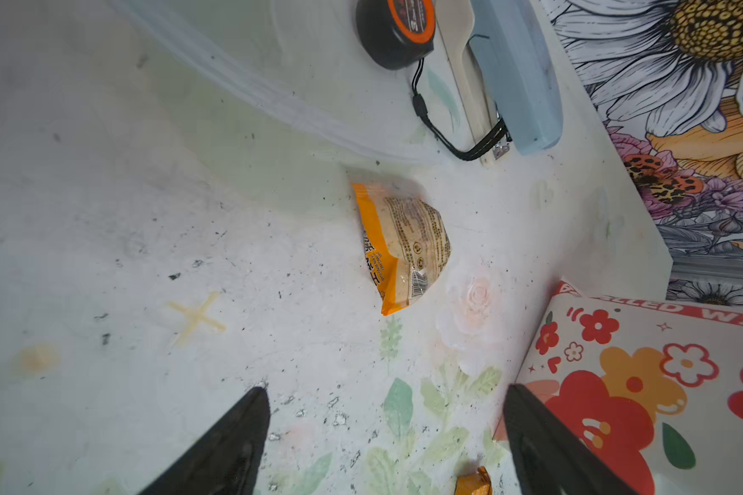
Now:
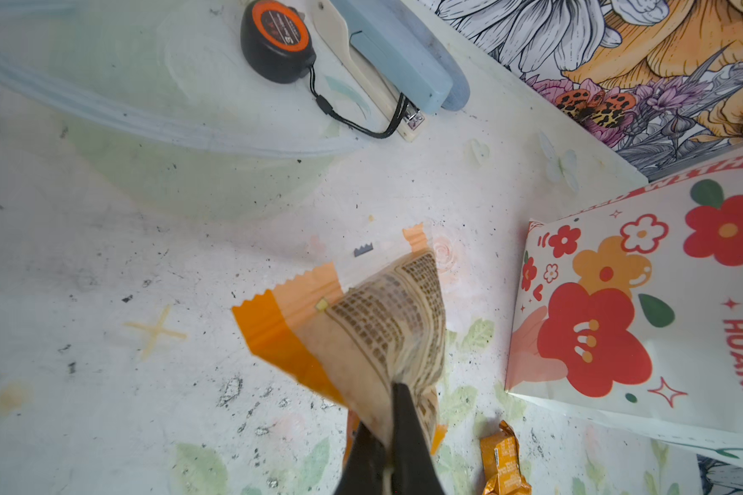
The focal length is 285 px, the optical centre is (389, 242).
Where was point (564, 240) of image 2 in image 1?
[598, 326]
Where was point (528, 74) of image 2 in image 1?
[611, 122]
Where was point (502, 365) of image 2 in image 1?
[496, 414]
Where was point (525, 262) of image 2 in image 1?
[546, 322]
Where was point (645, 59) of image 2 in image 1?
[736, 156]
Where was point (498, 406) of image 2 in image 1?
[481, 450]
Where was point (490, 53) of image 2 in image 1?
[585, 86]
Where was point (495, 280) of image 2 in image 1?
[516, 331]
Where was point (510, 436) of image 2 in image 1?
[486, 483]
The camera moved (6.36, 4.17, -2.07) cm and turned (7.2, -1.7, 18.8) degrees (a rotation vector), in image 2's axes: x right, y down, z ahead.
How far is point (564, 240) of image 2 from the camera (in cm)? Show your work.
Match in image 1: (598, 326)
Lens distortion: small
Corrected for the turn = (598, 326) rotated by (-7.2, 1.7, -18.8) degrees = (641, 290)
Parallax in x = 641 − 564 = 77 px
Pixels from centre = 641 − 389 = 252 px
Depth = (focal length × move right − pixels from centre × move ahead) / parallax = (285 × 6.36 − 252 × (-2.07)) / 77 = (1812.6 − (-521.64)) / 77 = 2334.24 / 77 = 30.3 cm
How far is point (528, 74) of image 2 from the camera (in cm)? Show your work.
Match in image 1: (611, 122)
Lens distortion: small, but non-square pixels can throw off triangulation
Depth ≈ 49.6 cm
